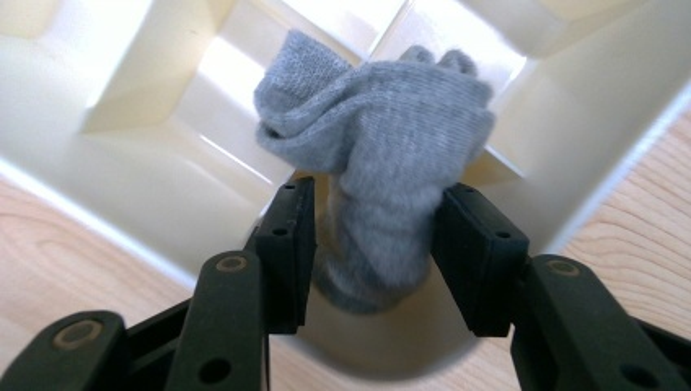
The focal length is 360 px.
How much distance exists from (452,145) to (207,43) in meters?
0.11

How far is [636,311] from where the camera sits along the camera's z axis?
0.17 m

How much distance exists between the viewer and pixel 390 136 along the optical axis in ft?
0.26

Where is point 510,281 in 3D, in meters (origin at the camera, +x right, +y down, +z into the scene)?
(0.033, 0.017, 0.070)

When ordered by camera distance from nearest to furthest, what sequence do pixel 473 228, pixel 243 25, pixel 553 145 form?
1. pixel 473 228
2. pixel 553 145
3. pixel 243 25

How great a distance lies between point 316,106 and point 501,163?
5.7 cm

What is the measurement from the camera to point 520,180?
104mm

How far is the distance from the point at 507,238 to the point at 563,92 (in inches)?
2.81

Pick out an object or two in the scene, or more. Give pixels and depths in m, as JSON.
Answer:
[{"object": "cream tray", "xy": [147, 105], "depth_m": 0.124}, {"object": "grey sock", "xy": [383, 163], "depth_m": 0.081}]

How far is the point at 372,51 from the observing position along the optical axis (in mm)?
140

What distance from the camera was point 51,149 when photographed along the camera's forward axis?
0.289 feet

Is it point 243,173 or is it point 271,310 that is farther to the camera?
point 243,173

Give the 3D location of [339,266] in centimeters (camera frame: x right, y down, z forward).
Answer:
(-0.1, 1.8, 9.0)

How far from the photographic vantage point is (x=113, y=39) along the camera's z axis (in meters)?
0.14

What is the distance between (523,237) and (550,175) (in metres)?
0.03

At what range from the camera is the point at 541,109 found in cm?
11.8

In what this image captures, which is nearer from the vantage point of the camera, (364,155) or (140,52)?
(364,155)

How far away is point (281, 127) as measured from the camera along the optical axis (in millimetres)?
90
